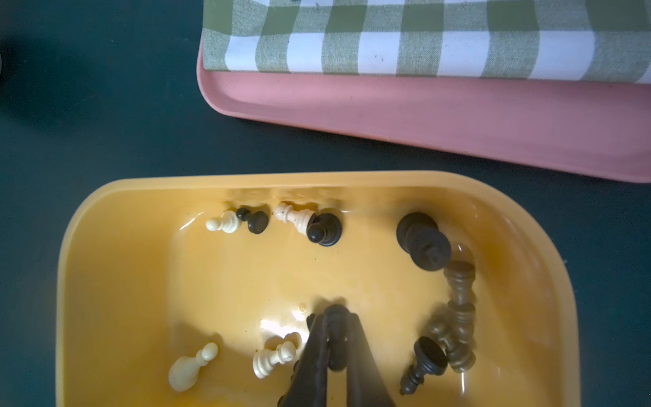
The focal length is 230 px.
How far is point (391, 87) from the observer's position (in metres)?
0.149

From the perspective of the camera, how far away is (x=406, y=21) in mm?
140

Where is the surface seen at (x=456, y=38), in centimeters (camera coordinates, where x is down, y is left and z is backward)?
(-8.6, -7.2, -13.0)

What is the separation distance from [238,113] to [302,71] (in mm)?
54

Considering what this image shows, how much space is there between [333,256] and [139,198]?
123 millimetres

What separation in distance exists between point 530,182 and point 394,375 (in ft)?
0.474

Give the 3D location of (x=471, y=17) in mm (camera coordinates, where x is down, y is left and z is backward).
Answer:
(-99, -82, -132)

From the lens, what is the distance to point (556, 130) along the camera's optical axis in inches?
5.02

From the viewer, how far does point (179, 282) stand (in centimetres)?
18.1

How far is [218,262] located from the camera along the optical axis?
7.23 inches

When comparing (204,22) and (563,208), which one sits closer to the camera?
(563,208)

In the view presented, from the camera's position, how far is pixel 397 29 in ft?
0.457

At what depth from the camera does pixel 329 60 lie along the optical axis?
14.6cm

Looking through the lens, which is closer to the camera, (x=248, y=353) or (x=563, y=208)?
(x=563, y=208)

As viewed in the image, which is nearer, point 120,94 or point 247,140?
point 247,140

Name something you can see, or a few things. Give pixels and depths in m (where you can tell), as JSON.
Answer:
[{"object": "tub", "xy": [281, 180]}, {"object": "pink tray", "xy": [422, 116], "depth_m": 0.143}]

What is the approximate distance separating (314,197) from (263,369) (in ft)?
0.385

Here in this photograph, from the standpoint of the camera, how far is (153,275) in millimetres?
169
